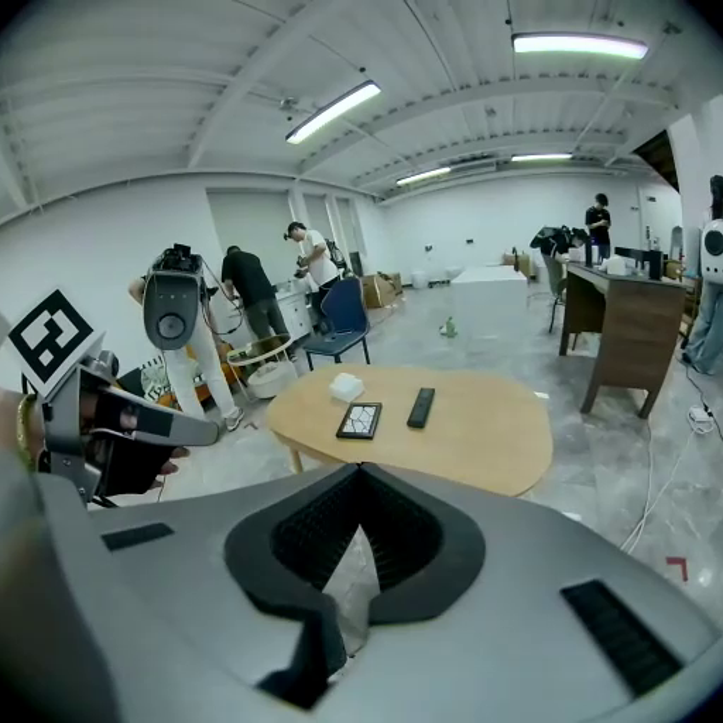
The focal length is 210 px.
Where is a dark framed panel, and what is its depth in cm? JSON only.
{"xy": [362, 421], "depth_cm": 62.6}
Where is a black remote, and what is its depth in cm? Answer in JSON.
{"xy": [421, 410], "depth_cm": 59.8}
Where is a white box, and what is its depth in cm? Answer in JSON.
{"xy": [346, 386], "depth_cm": 74.6}
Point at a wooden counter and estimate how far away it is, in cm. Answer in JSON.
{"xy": [487, 431], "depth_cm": 48.4}
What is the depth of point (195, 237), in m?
1.997
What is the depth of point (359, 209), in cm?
438.1
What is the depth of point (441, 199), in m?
4.203
